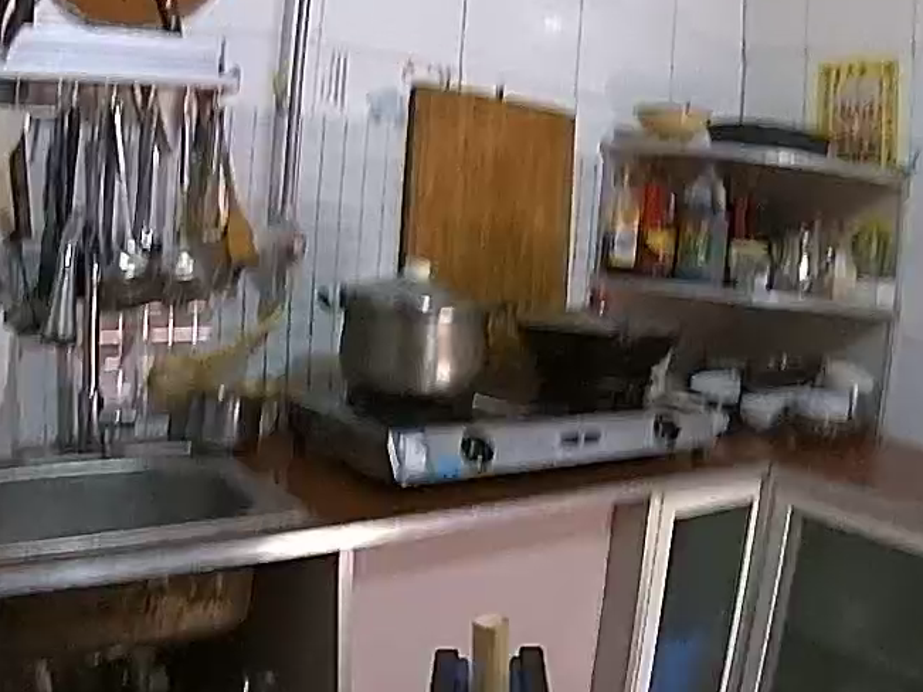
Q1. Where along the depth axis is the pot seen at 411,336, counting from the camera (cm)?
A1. 133.1

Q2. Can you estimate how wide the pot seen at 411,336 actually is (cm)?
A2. 22.8

